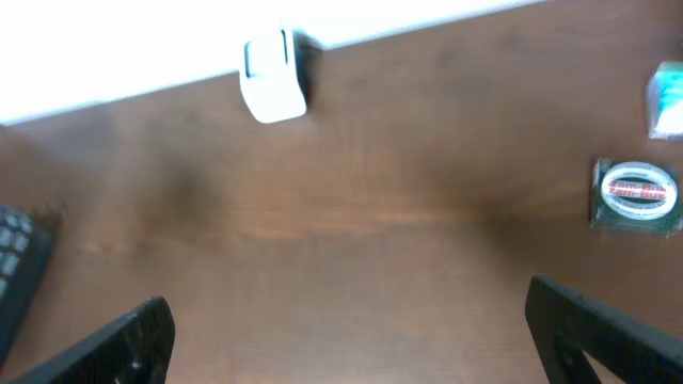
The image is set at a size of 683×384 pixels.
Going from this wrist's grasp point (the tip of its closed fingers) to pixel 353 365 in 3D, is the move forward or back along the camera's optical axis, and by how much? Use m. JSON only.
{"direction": "forward", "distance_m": 0.259}

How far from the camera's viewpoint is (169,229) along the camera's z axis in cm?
51.8

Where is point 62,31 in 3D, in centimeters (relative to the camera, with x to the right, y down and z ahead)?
(-49.2, -28.4, 61.2)

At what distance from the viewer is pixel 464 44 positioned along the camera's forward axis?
0.516 m

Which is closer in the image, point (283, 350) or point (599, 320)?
point (599, 320)

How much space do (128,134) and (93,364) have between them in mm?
714

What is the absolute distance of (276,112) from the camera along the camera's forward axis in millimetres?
543

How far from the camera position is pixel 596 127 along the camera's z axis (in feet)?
1.297

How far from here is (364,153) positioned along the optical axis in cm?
47.6

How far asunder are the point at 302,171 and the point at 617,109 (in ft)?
1.288

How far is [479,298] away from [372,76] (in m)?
0.357

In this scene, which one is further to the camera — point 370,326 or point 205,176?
point 205,176

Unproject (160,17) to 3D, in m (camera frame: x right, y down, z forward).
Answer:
(-0.298, -0.290, 0.576)

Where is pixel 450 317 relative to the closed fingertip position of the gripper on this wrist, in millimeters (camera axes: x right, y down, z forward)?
(114, 93, 253)

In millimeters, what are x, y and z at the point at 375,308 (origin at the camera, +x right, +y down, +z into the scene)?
(40, 128, 374)

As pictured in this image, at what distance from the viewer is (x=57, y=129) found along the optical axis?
760 millimetres

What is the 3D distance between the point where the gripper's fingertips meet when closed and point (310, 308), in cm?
31.9

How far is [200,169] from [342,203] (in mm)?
259

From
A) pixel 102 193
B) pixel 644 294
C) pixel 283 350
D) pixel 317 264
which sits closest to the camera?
pixel 644 294

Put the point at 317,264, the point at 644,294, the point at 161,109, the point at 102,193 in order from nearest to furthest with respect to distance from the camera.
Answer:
the point at 644,294 < the point at 317,264 < the point at 102,193 < the point at 161,109

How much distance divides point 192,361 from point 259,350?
0.089 m

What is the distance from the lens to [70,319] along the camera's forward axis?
0.494 meters

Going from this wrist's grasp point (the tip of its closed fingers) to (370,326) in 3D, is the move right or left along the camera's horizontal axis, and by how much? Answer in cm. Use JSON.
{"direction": "right", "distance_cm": 3.5}

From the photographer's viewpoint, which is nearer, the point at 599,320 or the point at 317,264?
the point at 599,320

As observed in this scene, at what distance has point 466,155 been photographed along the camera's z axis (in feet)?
1.405

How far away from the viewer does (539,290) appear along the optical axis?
8.8cm

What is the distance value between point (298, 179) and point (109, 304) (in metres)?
0.322
